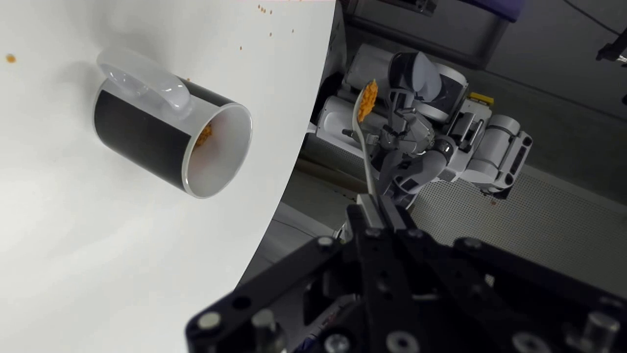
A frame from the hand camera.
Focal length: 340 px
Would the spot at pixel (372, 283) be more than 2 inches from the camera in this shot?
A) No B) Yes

B) Yes

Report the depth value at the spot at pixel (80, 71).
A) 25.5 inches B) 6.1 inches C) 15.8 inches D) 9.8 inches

D) 9.8 inches

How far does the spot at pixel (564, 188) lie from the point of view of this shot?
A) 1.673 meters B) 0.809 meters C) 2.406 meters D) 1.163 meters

C) 2.406 meters

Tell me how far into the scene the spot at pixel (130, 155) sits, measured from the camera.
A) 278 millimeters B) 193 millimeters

A) 278 millimeters

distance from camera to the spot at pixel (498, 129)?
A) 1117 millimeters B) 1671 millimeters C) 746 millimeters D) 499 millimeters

B) 1671 millimeters

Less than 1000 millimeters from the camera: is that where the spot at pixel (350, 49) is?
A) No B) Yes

A) No

